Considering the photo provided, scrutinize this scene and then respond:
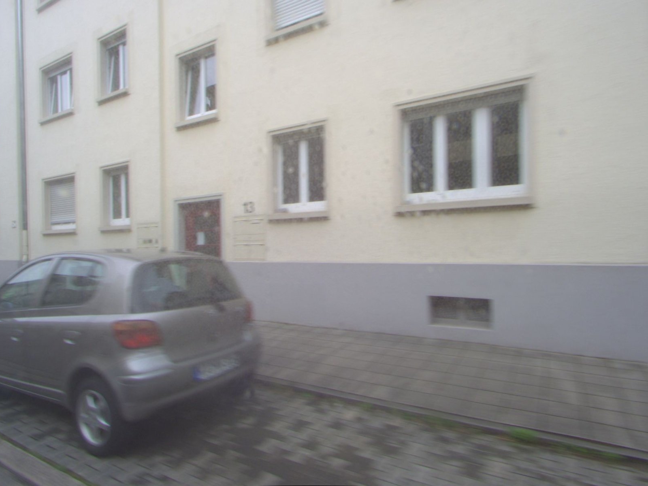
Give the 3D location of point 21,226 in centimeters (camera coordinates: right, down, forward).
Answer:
(-909, -49, 1160)

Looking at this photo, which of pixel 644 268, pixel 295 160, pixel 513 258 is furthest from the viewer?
pixel 295 160

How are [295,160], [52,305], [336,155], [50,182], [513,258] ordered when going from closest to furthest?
[52,305]
[513,258]
[336,155]
[295,160]
[50,182]

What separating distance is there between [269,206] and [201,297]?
3988 millimetres

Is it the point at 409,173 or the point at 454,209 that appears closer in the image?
the point at 454,209

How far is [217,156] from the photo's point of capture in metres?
8.02

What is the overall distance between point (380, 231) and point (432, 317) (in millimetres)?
1433

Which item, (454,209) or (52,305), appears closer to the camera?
(52,305)

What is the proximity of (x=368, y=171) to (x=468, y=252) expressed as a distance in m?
1.89

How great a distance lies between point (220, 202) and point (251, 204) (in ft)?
3.87

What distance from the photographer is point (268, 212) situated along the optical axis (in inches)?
283

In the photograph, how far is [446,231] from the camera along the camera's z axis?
563cm

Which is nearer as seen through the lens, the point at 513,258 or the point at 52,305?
the point at 52,305

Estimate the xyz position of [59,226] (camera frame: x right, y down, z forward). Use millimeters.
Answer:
(-7616, -462, 11174)

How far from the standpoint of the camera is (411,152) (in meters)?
6.10

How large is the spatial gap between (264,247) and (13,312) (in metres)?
4.17

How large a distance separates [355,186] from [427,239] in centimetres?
139

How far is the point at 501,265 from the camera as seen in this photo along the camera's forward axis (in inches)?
206

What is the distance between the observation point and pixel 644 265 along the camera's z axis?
4.58m

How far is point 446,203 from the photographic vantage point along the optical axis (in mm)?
5776

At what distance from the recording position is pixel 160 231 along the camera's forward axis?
28.5ft

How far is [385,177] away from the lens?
6.07 metres

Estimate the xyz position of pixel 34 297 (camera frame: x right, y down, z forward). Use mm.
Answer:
(-2522, 452, 3357)
